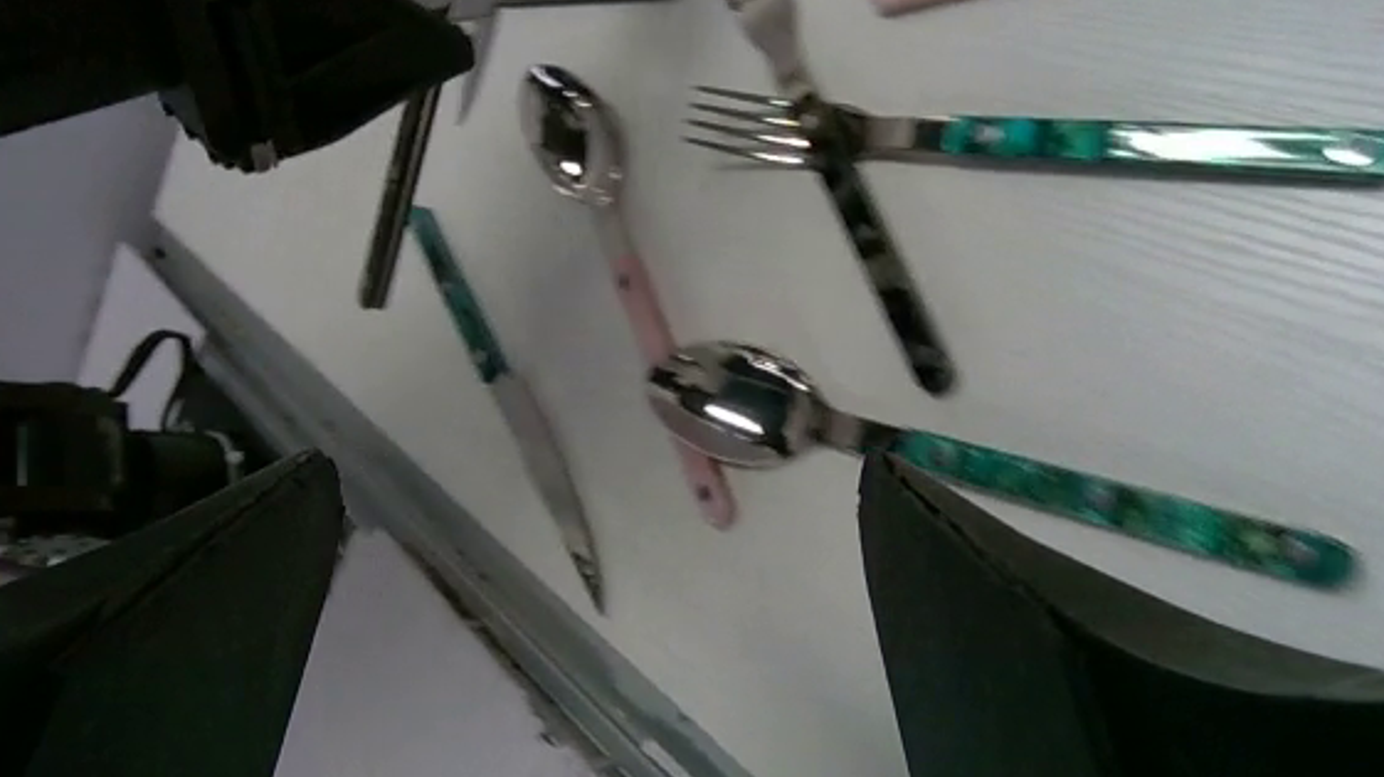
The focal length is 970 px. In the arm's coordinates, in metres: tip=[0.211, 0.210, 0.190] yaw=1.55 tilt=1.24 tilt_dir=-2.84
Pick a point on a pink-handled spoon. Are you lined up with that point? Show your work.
Pink-handled spoon: at (571, 131)
Going straight down, the gripper lands at: (1031, 524)
Error right in the image ≈ -0.169 m
Error up in the image ≈ 0.167 m
Image right, in the arm's axes = (cos(yaw), sin(yaw)) = (cos(1.55), sin(1.55)) = (0.021, 1.000)
Image up, in the arm's axes = (-sin(yaw), cos(yaw)) = (-1.000, 0.021)
Move = error right * image right + error up * image up = -0.169 * (0.021, 1.000) + 0.167 * (-1.000, 0.021) = (-0.171, -0.165) m
New position = tip + move = (0.211, 0.210) + (-0.171, -0.165) = (0.040, 0.045) m
Length of the move = sqrt((-0.171)^2 + (-0.165)^2) = 0.238 m
Lined up (within 0.02 m)? 0.238 >= 0.02, so no
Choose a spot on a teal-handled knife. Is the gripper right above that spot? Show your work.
Teal-handled knife: at (526, 420)
Going straight down, the gripper lands at: (1031, 524)
Error right in the image ≈ -0.215 m
Error up in the image ≈ 0.052 m
Image right, in the arm's axes = (cos(yaw), sin(yaw)) = (cos(1.55), sin(1.55)) = (0.021, 1.000)
Image up, in the arm's axes = (-sin(yaw), cos(yaw)) = (-1.000, 0.021)
Move = error right * image right + error up * image up = -0.215 * (0.021, 1.000) + 0.052 * (-1.000, 0.021) = (-0.057, -0.214) m
New position = tip + move = (0.211, 0.210) + (-0.057, -0.214) = (0.154, -0.004) m
Length of the move = sqrt((-0.057)^2 + (-0.214)^2) = 0.221 m
Lined up (within 0.02 m)? 0.221 >= 0.02, so no
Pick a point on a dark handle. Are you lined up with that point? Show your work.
Dark handle: at (832, 136)
Going straight down, the gripper lands at: (1031, 524)
Error right in the image ≈ -0.053 m
Error up in the image ≈ 0.132 m
Image right, in the arm's axes = (cos(yaw), sin(yaw)) = (cos(1.55), sin(1.55)) = (0.021, 1.000)
Image up, in the arm's axes = (-sin(yaw), cos(yaw)) = (-1.000, 0.021)
Move = error right * image right + error up * image up = -0.053 * (0.021, 1.000) + 0.132 * (-1.000, 0.021) = (-0.133, -0.050) m
New position = tip + move = (0.211, 0.210) + (-0.133, -0.050) = (0.078, 0.160) m
Length of the move = sqrt((-0.133)^2 + (-0.050)^2) = 0.142 m
Lined up (within 0.02 m)? 0.142 >= 0.02, so no
